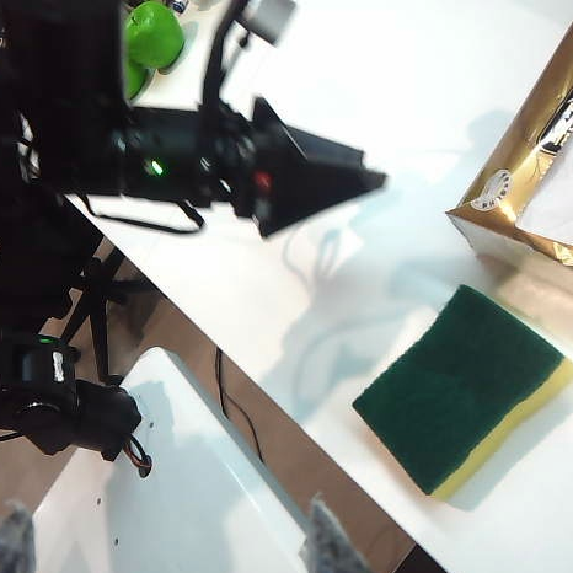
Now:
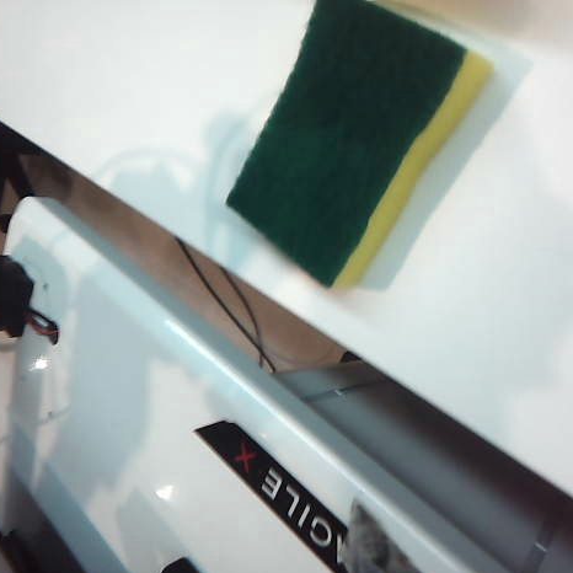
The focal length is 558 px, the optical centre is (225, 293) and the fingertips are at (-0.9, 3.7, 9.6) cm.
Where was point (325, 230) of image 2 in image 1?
[433, 448]
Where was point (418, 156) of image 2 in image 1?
[515, 417]
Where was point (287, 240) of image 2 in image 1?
[398, 447]
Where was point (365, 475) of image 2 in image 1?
out of view
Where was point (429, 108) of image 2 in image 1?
[531, 387]
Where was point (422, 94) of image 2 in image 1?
[526, 375]
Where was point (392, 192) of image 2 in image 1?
[492, 436]
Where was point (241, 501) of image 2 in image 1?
out of view
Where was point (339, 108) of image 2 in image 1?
[461, 365]
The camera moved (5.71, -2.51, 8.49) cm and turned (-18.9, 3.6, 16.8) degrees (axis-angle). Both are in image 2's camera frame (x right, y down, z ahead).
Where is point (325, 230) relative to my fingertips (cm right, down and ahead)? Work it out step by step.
Match in image 1: (433, 448)
Lens distortion: small
Corrected for the turn = (433, 448) rotated by (18.9, -3.6, -16.8) degrees = (399, 203)
Parallax in x = 399 - 325 = 74 px
Pixels from centre = 399 - 225 = 174 px
Depth = (focal length * move right - pixels from centre * move ahead) / parallax = (558 * 5.71 - 174 * 8.49) / 74 = (3186.18 - 1477.26) / 74 = 1708.92 / 74 = 23.1 cm
Right of the camera = (x - centre x) * depth / focal length = (325 - 225) * 23.1 / 558 = 4.1 cm
Down from the camera = (y - centre y) * depth / focal length = (230 - 293) * 23.1 / 558 = -2.6 cm
From the fingertips = (right, down, depth) - fingertips = (4.1, -2.6, 23.1) - (-0.9, 3.7, 9.6) = (5.0, -6.3, 13.5) cm
Between the fingers? no
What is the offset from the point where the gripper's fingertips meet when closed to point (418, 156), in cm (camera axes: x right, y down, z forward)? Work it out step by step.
Match in image 1: (515, 417)
Lens distortion: small
Corrected for the turn = (515, 417) rotated by (18.9, -3.6, -16.8) degrees = (470, 150)
Parallax in x = 470 - 418 = 52 px
Pixels from centre = 470 - 225 = 245 px
Depth = (focal length * move right - pixels from centre * move ahead) / parallax = (558 * 5.71 - 245 * 8.49) / 52 = (3186.18 - 2080.05) / 52 = 1106.13 / 52 = 21.3 cm
Right of the camera = (x - centre x) * depth / focal length = (418 - 225) * 21.3 / 558 = 7.4 cm
Down from the camera = (y - centre y) * depth / focal length = (156 - 293) * 21.3 / 558 = -5.2 cm
From the fingertips = (right, down, depth) - fingertips = (7.4, -5.2, 21.3) - (-0.9, 3.7, 9.6) = (8.3, -8.9, 11.7) cm
Between the fingers? no
